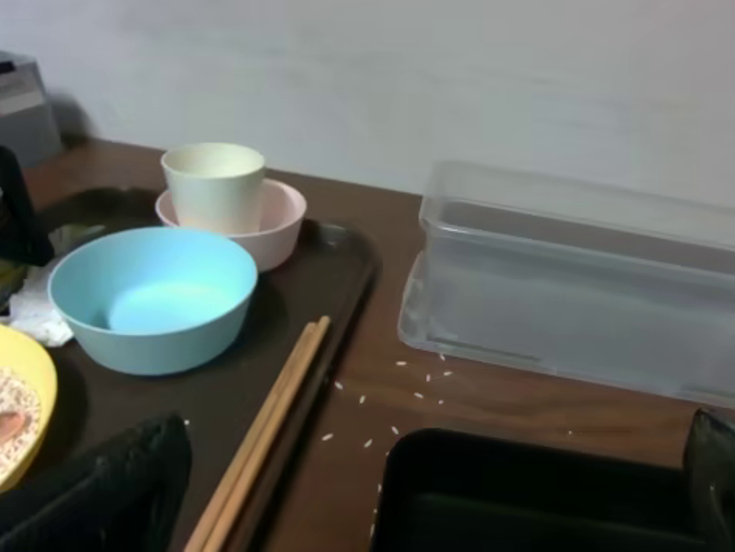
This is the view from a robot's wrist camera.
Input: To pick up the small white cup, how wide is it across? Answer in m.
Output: 0.064 m.
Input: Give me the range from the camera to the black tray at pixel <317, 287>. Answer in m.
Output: 0.416 m.
